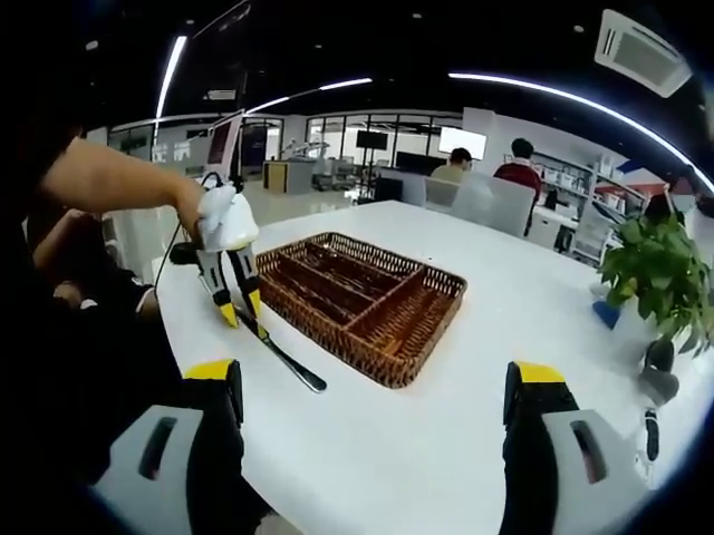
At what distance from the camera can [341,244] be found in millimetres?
569

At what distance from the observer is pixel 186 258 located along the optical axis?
449 mm

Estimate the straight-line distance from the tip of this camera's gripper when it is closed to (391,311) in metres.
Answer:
0.25

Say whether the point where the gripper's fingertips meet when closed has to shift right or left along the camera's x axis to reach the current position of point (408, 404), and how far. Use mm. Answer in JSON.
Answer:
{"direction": "right", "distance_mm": 34}

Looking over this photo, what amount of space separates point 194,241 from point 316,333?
0.21 m

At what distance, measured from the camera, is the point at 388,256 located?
50.3 centimetres

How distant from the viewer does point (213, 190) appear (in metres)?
0.22

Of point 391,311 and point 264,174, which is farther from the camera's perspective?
point 264,174

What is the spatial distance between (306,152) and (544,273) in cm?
569.3

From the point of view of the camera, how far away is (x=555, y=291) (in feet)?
1.67

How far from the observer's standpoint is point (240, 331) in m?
0.31

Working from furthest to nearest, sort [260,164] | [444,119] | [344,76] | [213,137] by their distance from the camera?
[260,164], [444,119], [344,76], [213,137]

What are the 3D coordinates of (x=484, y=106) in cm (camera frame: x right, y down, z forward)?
(241.9, -324.4, 374.2)

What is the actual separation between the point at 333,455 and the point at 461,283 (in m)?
0.35

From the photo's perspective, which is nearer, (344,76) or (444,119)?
(344,76)

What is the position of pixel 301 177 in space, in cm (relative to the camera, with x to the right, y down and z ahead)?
(-148.5, -179.4, 475.6)

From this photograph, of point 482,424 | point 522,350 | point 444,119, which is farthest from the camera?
point 444,119

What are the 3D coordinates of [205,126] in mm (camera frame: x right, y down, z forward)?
(-4244, -3456, 4225)

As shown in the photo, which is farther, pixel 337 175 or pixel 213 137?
pixel 337 175

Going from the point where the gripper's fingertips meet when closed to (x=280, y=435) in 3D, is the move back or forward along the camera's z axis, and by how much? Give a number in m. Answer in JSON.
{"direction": "forward", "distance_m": 0.052}

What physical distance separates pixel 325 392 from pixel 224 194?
0.26 meters

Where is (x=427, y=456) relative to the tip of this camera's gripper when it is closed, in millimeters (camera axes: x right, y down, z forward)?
(48, 145, 44)

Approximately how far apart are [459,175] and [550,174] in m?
3.03

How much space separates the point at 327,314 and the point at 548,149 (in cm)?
506.0

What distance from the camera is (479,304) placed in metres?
0.43

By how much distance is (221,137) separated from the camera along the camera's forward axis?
65.1cm

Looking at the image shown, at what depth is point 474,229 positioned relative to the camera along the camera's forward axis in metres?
0.97
